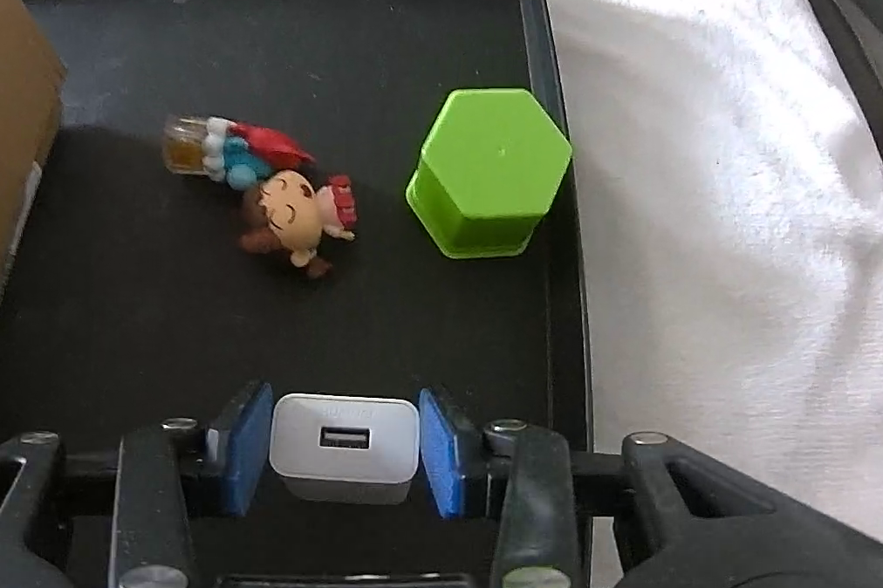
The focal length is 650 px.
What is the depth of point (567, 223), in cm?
22.5
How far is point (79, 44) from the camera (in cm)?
32.6
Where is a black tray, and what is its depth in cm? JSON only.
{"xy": [294, 14], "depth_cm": 32.4}
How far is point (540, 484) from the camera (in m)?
0.077
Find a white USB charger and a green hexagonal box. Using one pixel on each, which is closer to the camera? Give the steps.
White USB charger: at (345, 446), depth ≈ 12.4 cm
Green hexagonal box: at (490, 171), depth ≈ 21.0 cm
Compare the depths: 12.4 < 21.0
Closer to the camera: white USB charger
